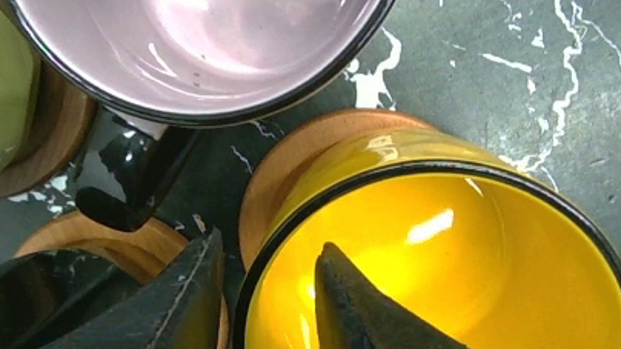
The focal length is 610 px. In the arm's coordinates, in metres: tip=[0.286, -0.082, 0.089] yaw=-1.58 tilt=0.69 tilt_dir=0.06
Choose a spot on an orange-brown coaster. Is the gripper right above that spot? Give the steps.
Orange-brown coaster: at (278, 171)
Where the gripper would land: (265, 252)
Offset right in the image ≈ -0.001 m
Offset up in the image ≈ 0.008 m
Image right, in the arm's axes = (cos(yaw), sin(yaw)) = (cos(-1.58), sin(-1.58)) = (-0.009, -1.000)
Image up, in the arm's axes = (-sin(yaw), cos(yaw)) = (1.000, -0.009)
Move = offset right · image right + offset up · image up = -0.001 · (-0.009, -1.000) + 0.008 · (1.000, -0.009) = (0.008, 0.001) m
Goal = tip + move = (0.286, -0.082) + (0.008, 0.001) = (0.294, -0.081) m
Length of the move = √(0.008² + 0.001²) = 0.008 m
Lined up (within 0.02 m)? 0.008 < 0.02, so yes
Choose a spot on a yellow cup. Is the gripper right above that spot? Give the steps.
Yellow cup: at (477, 248)
Where the gripper would land: (265, 252)
Offset right in the image ≈ 0.068 m
Offset up in the image ≈ -0.016 m
Image right, in the arm's axes = (cos(yaw), sin(yaw)) = (cos(-1.58), sin(-1.58)) = (-0.009, -1.000)
Image up, in the arm's axes = (-sin(yaw), cos(yaw)) = (1.000, -0.009)
Move = offset right · image right + offset up · image up = 0.068 · (-0.009, -1.000) + (-0.016) · (1.000, -0.009) = (-0.017, -0.068) m
Goal = tip + move = (0.286, -0.082) + (-0.017, -0.068) = (0.269, -0.150) m
Length of the move = √((-0.017)² + (-0.068)²) = 0.070 m
Lined up (within 0.02 m)? 0.070 ≥ 0.02, so no
